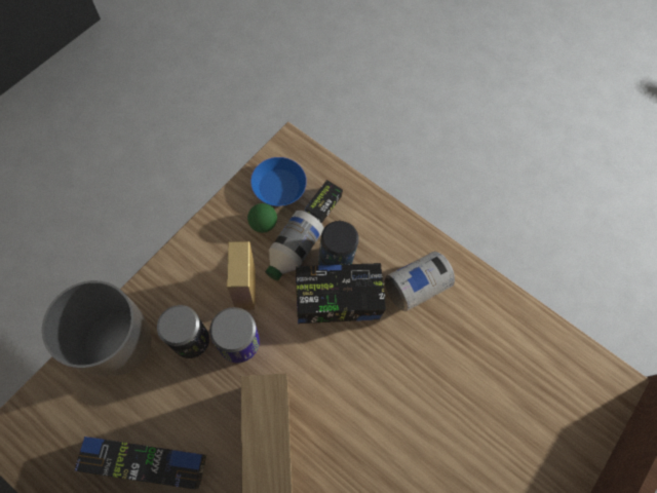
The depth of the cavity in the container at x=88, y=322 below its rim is 15cm.
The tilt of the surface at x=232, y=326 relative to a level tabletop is 0°.
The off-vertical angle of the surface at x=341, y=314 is 2°.
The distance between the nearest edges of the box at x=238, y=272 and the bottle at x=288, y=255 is 2cm.
